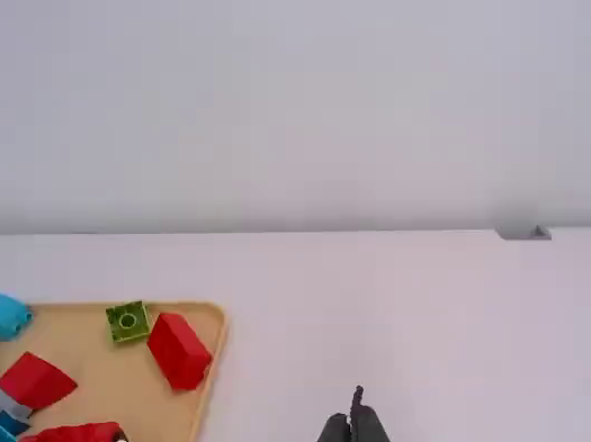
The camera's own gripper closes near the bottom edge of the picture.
Please report the left/right offset of the red block at pixel (x=184, y=359) from the gripper. In cm, please. Tell me briefly.
12.5 cm left or so.

In the left-right direction, how far is the tan tray at pixel (x=123, y=388) from the fingers? In cm, please. Tell me briefly.
Roughly 17.7 cm left.

How far forward until the jaws are level with the red block at pixel (x=184, y=359)? In cm, please. Tell me briefly.
19.8 cm in the pointing direction.

